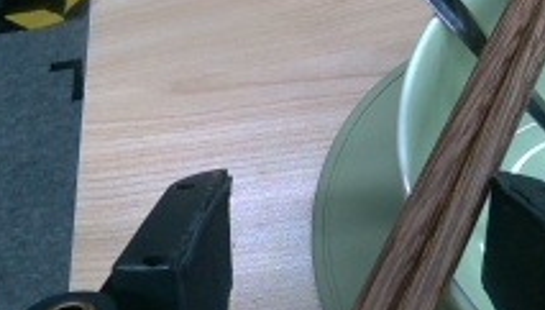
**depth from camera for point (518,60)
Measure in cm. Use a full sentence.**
The distance from the camera to point (518,60) is 9.5 cm.

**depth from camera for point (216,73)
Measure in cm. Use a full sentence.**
The distance from the camera to point (216,73) is 22.1 cm.

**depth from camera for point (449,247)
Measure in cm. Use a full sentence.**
The distance from the camera to point (449,247) is 8.2 cm.

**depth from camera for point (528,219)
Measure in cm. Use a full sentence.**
The distance from the camera to point (528,219) is 8.0 cm.

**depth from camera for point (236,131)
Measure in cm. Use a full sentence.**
The distance from the camera to point (236,131) is 20.6 cm.

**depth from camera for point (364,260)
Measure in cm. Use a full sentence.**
The distance from the camera to point (364,260) is 17.2 cm.

